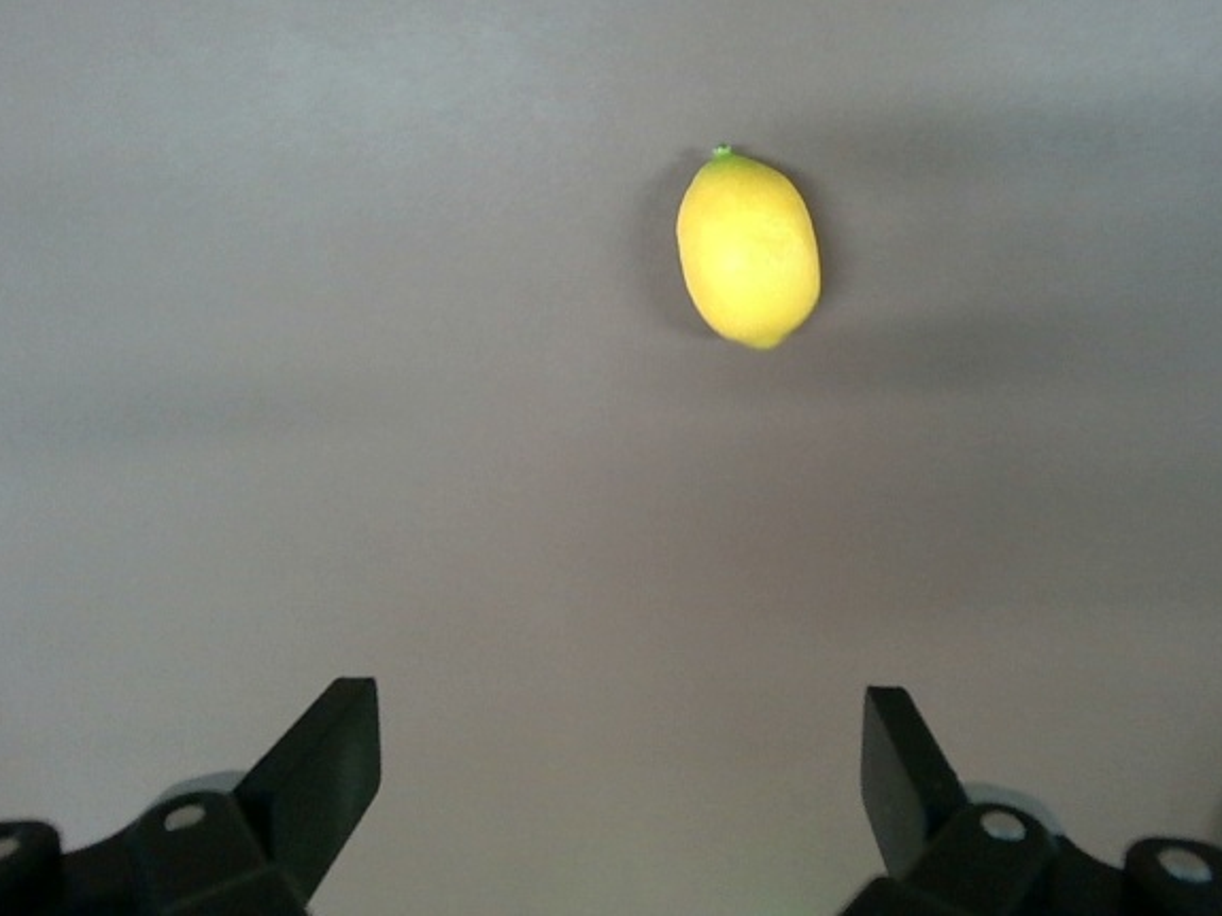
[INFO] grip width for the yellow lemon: 6.2 cm
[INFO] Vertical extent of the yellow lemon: 5.9 cm
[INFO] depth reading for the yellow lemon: 35.8 cm
